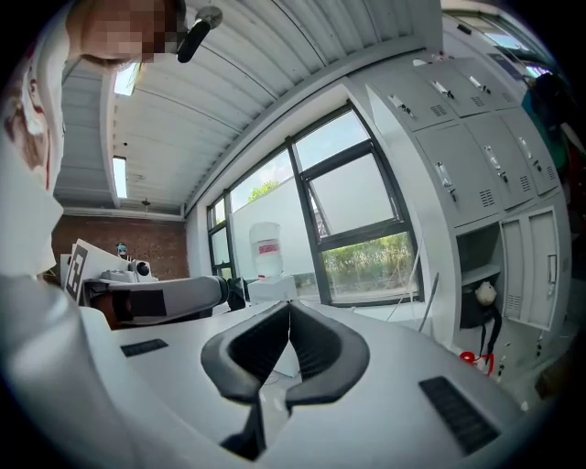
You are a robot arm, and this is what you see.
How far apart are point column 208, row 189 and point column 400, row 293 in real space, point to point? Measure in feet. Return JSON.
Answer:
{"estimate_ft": 11.4}
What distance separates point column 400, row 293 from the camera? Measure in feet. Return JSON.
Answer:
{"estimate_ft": 3.5}
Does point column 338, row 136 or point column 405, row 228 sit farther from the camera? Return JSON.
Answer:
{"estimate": "point column 338, row 136"}
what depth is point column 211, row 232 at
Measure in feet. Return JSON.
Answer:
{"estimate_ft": 9.5}
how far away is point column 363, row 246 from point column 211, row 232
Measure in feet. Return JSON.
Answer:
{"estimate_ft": 10.0}
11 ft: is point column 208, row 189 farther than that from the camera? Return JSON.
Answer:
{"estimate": false}
